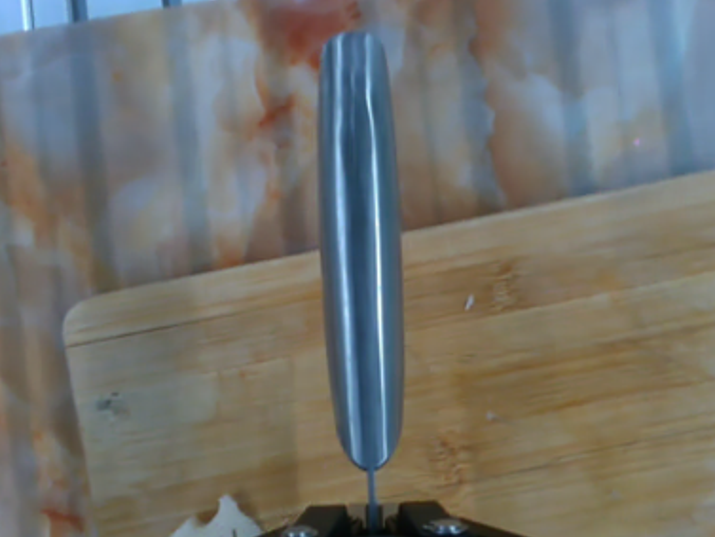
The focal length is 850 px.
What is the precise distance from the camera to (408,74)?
0.358 metres

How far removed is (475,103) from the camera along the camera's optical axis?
0.355 m

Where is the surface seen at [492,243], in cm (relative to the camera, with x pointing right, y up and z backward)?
(5.3, 1.0, -33.4)

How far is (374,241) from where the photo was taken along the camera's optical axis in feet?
0.565

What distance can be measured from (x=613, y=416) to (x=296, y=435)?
12.3 cm

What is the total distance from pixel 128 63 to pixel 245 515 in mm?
191

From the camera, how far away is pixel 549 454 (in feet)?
1.071

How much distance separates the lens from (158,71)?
0.364 m

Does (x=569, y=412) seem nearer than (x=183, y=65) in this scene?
Yes

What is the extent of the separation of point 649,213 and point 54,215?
0.242 metres

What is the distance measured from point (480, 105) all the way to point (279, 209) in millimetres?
94

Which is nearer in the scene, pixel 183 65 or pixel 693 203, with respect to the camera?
pixel 693 203

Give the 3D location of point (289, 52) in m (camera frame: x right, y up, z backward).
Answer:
(-0.028, 0.090, -0.361)

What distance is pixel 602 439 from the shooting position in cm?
32.6

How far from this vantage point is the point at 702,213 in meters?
0.331

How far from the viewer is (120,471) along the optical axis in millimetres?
335

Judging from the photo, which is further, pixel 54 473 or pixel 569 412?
pixel 54 473

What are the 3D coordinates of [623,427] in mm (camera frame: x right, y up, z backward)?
(102, -61, -326)

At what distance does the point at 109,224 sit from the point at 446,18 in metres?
0.165

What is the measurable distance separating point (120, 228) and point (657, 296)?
0.717ft

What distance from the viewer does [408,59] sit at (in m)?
0.358
